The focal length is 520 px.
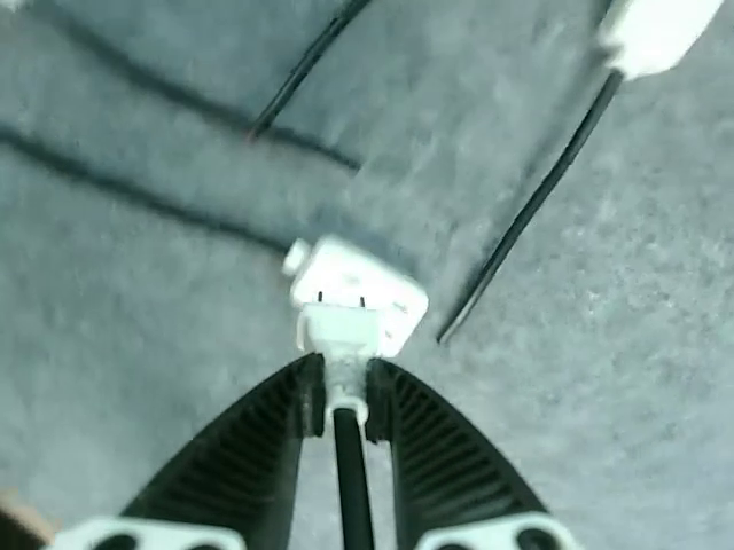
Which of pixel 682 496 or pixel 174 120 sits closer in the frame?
pixel 174 120

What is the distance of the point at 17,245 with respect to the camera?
0.661 ft

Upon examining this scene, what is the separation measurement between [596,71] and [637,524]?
0.209 metres

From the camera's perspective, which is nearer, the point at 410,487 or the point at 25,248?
the point at 410,487

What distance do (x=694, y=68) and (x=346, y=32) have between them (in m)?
0.137

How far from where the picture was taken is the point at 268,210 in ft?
0.673

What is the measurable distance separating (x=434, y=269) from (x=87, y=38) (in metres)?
0.156

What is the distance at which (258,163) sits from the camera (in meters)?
0.201

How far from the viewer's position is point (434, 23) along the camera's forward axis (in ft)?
0.635

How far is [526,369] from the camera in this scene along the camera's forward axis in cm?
22.6

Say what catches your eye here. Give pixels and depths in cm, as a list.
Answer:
- grey carpet [114,344]: 21.3 cm
- white two-prong plug [340,335]: 13.7 cm
- white outlet socket [354,287]: 19.5 cm

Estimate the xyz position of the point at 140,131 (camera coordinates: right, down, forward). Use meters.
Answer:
(-0.091, -0.055, 0.196)

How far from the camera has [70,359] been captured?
214 millimetres

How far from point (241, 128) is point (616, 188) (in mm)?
151

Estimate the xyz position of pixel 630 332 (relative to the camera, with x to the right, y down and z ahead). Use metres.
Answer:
(0.108, 0.025, 0.226)

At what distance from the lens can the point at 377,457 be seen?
0.761 feet

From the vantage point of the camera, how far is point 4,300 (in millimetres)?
206

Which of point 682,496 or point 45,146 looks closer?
point 45,146
